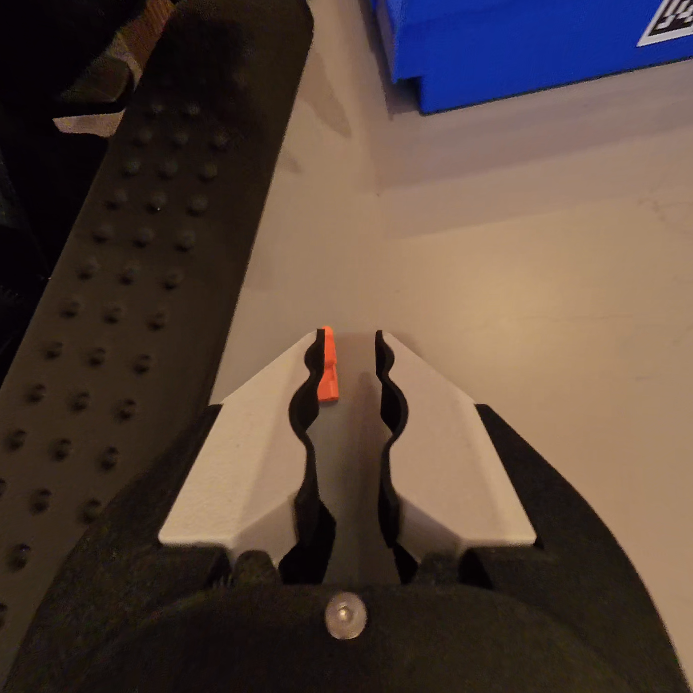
In this image, the depth of the grey table near [524, 311] is roughly 175 millimeters.
Along the camera's viewing axis, point [166, 162] is 208 millimeters out.
The actual distance between the black studded mat near [131, 264] and the blue bin near [570, 20] is close to 247 millimeters.
Of the blue bin near [570, 20] and point [377, 584], the shallower in depth is point [377, 584].
